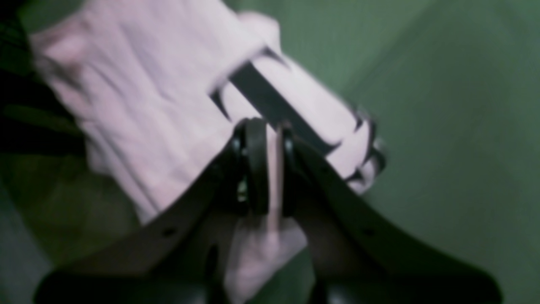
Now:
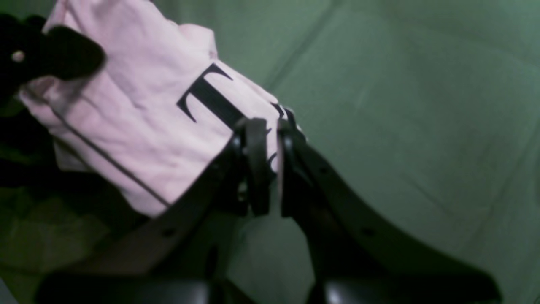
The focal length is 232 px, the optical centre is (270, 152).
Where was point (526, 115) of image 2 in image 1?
out of view
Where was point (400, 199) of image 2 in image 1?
[522, 271]
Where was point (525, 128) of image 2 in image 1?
out of view
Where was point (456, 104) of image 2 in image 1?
out of view
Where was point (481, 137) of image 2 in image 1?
out of view
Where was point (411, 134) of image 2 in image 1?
out of view
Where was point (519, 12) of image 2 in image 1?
out of view
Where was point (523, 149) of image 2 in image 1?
out of view
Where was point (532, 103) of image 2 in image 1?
out of view
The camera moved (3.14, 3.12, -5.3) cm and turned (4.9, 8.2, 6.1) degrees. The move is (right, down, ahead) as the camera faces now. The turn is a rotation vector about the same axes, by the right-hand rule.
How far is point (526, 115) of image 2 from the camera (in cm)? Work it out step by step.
Match in image 1: out of view, so can't triangulate
Depth ≈ 22.7 cm
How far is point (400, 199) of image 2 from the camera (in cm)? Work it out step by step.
Match in image 1: (522, 271)
Lens distortion: too large to triangulate
Depth ≈ 22.3 cm
